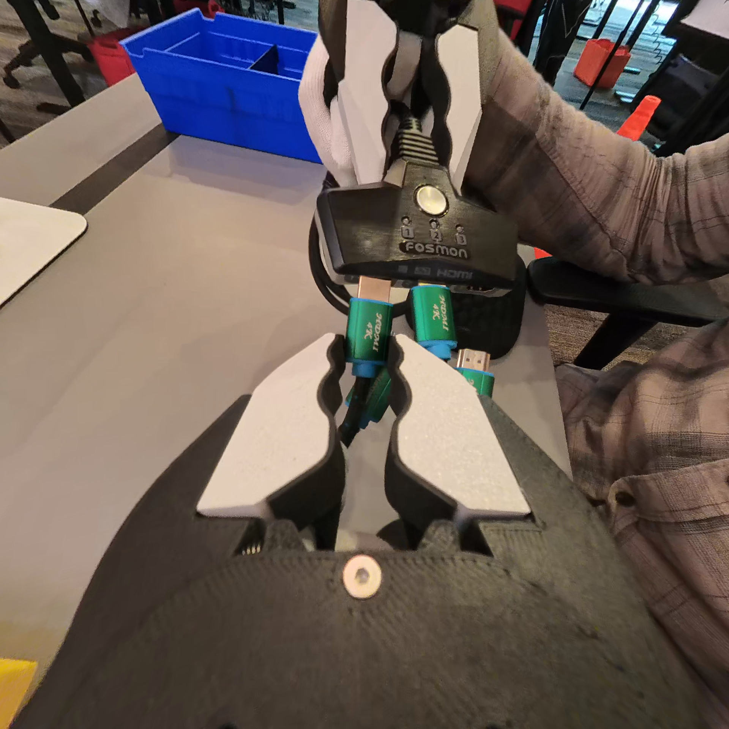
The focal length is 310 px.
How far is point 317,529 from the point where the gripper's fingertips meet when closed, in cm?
15.9

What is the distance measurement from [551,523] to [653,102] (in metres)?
1.50

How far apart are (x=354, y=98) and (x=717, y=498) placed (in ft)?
1.08

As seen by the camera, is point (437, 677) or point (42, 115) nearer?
point (437, 677)

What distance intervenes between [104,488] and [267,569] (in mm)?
255

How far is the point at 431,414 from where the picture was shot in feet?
0.28

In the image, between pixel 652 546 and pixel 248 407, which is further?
pixel 652 546

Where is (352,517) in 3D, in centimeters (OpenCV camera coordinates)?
(-0.9, 11.6, 23.2)

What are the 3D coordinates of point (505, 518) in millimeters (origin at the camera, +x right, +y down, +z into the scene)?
(28, 31, 62)

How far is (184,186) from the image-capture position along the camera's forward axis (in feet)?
1.40

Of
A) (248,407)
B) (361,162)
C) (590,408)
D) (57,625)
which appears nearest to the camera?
(248,407)

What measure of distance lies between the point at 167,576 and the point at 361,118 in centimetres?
18.6

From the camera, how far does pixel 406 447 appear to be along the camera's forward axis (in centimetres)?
7.6

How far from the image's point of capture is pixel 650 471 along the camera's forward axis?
9.46 inches

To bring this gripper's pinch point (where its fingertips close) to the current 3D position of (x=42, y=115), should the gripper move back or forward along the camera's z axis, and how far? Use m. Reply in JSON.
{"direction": "forward", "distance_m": 1.729}

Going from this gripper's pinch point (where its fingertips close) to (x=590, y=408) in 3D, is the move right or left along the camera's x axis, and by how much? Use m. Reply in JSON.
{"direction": "right", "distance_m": 0.246}

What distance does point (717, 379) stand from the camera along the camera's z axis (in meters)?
0.24

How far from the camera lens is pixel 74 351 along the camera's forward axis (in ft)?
0.92

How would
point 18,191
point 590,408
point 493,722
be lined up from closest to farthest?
point 493,722 → point 590,408 → point 18,191

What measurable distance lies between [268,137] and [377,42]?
1.314ft

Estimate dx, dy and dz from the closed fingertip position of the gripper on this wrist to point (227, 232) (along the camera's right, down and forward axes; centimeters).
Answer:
(-17.3, -15.5, 24.3)

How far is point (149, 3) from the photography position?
7.020ft

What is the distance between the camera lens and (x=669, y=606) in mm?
223

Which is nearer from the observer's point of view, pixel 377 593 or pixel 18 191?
pixel 377 593

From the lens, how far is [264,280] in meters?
0.35

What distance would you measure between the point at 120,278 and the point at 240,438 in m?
0.36

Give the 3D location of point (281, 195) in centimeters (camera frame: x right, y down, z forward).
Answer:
(-11.8, -24.1, 43.7)
